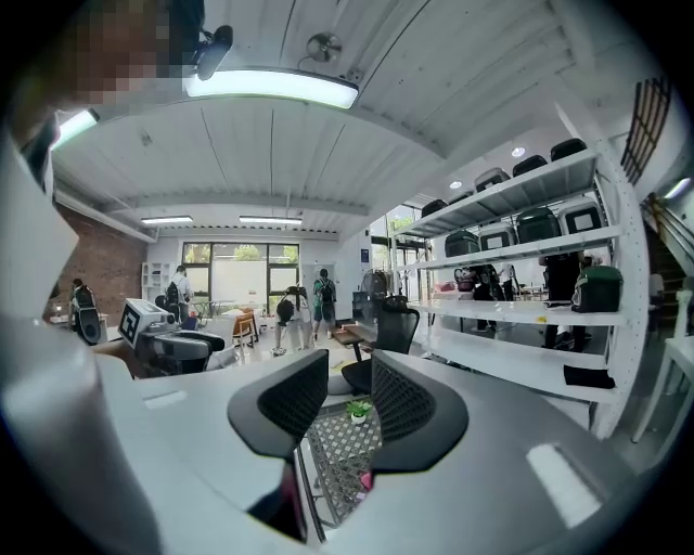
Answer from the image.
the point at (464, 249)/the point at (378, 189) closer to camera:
point at (464, 249)
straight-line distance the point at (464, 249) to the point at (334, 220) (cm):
352
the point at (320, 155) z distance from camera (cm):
186
